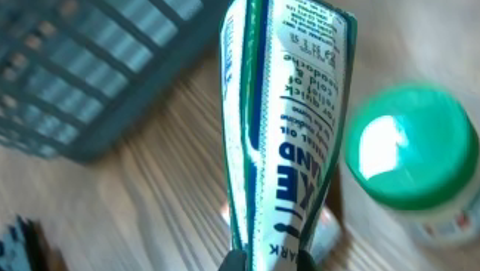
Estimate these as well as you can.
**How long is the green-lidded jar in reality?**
97 mm.

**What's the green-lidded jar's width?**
58 mm.

